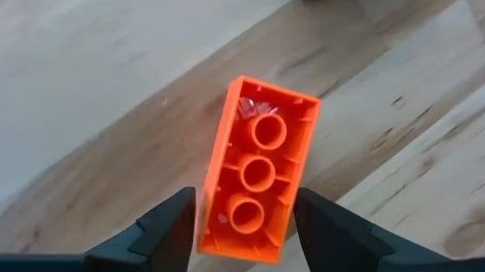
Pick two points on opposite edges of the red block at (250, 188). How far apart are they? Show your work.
Actual size ≈ 6.3 cm
Edge pixels: (232, 257), (277, 87)
Size in the image = √((277 - 232)² + (257 - 87)²) = 176 px
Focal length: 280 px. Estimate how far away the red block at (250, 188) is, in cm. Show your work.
Distance from the camera = focal length · actual size / size in the image = 280 · 6.3 / 176 = 10.0 cm
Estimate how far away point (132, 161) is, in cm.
11.9
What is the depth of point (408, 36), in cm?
13.4
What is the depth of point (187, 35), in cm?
11.7
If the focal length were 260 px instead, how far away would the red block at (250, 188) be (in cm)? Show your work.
Distance from the camera = focal length · actual size / size in the image = 260 · 6.3 / 176 = 9.3 cm
